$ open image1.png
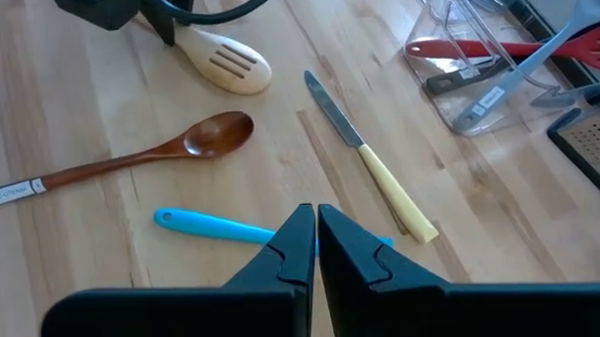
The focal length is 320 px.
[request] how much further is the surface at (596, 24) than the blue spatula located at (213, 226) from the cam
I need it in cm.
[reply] Roughly 11.0 centimetres.
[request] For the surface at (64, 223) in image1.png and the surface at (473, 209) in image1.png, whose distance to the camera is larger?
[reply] The surface at (473, 209) in image1.png.
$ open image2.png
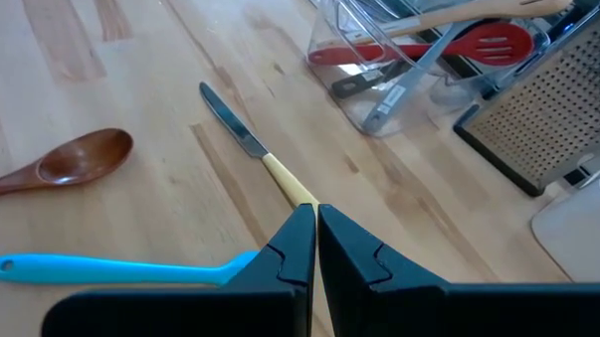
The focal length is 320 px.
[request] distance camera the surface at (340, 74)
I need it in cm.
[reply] Roughly 39.5 centimetres.
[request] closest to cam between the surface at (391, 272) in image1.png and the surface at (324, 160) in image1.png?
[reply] The surface at (391, 272) in image1.png.
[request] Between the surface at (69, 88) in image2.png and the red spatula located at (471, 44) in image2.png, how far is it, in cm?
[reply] Roughly 43.7 centimetres.
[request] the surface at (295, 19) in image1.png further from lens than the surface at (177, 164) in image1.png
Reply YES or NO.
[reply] YES.
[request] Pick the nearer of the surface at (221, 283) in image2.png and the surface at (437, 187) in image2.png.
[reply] The surface at (221, 283) in image2.png.
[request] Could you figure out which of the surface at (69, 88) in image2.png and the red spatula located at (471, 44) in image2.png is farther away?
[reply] The red spatula located at (471, 44) in image2.png.
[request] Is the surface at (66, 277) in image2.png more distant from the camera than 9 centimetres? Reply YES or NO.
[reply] YES.
